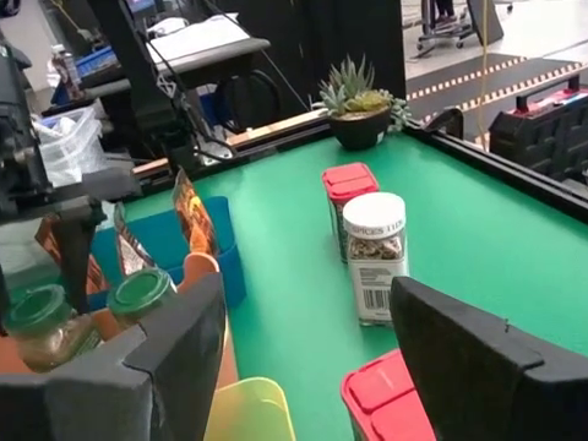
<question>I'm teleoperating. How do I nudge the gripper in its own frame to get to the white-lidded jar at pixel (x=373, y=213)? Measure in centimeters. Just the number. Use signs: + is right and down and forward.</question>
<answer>(6.2, 3.9, 17.6)</answer>
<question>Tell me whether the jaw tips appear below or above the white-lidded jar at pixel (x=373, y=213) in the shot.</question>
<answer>Below</answer>
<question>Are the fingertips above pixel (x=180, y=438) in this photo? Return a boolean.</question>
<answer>True</answer>
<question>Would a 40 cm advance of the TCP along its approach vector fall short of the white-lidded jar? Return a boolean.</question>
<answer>False</answer>
